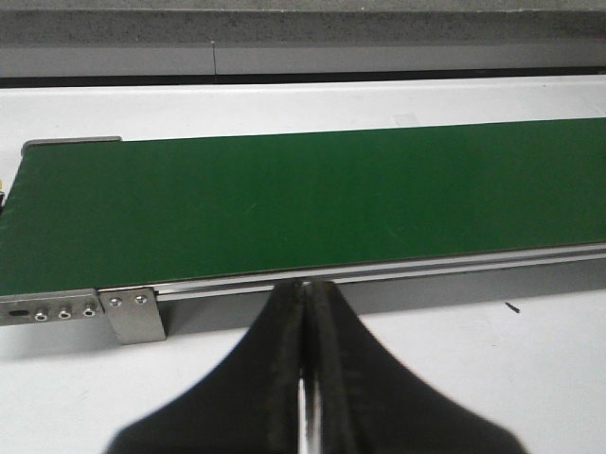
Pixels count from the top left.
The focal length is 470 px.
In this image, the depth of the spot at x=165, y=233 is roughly 34.2 centimeters.
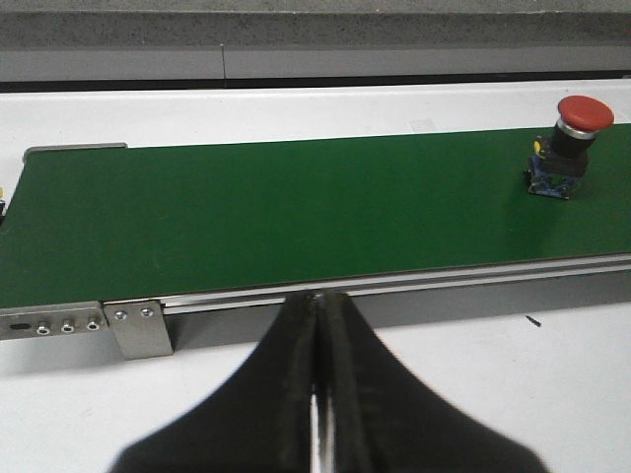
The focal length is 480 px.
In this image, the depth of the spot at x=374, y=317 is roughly 39.6 centimeters.
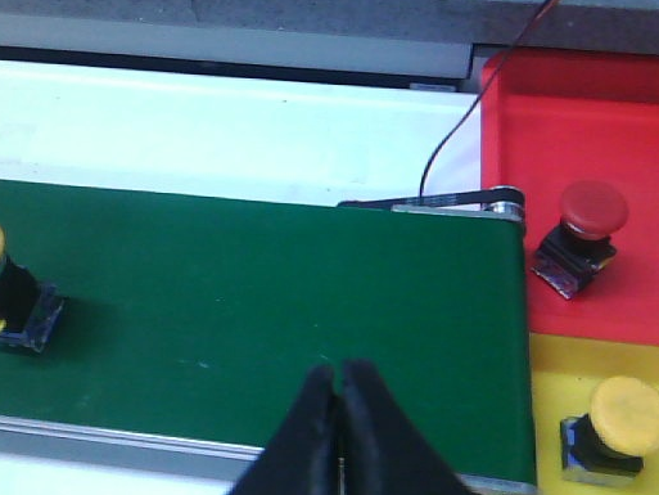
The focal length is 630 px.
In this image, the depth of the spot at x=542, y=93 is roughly 51.7 centimeters.
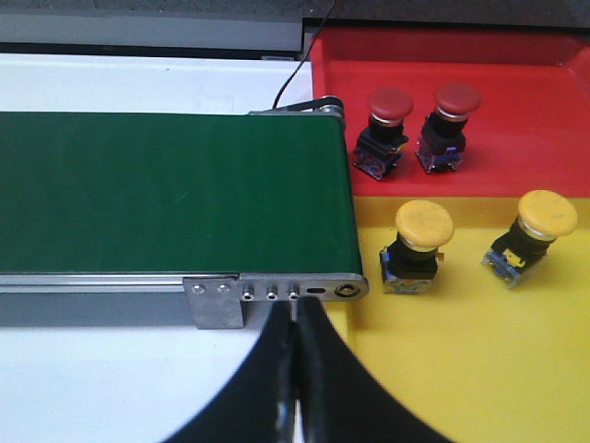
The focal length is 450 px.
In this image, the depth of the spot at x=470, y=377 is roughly 30.6 centimeters.
